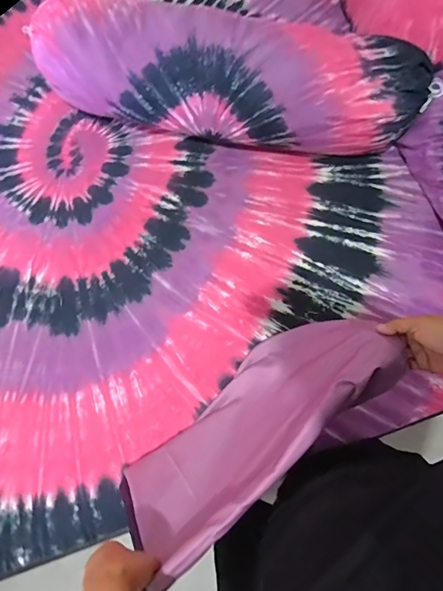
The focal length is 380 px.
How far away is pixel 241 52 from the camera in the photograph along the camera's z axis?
2.440 feet

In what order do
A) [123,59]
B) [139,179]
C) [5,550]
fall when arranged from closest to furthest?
1. [5,550]
2. [123,59]
3. [139,179]

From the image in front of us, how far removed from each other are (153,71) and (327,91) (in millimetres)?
357

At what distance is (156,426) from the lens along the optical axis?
0.724 meters

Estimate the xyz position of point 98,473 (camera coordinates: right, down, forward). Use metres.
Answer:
(-0.226, 0.325, 0.697)

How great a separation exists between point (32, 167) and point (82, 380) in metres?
0.517

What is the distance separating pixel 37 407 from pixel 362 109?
875 millimetres

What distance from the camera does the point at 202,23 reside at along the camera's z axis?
0.733m

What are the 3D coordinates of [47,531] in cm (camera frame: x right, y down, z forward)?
(-31.1, 42.2, 68.2)

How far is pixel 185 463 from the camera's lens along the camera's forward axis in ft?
2.058

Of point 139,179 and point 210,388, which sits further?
point 139,179

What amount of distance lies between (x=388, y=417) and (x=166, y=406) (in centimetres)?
43.8

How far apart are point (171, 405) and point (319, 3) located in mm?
1172

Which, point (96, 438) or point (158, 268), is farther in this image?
point (158, 268)

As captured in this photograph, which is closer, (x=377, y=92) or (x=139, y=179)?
(x=377, y=92)

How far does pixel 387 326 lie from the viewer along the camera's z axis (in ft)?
1.739

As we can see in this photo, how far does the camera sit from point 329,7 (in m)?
1.042

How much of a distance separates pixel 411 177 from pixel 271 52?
17.14 inches

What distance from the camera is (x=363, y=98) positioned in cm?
74.9

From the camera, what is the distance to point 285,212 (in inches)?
33.98

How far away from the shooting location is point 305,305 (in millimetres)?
796

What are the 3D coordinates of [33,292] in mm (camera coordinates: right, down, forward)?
(-398, -6, 794)

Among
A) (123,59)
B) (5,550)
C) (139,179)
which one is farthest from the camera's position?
(139,179)
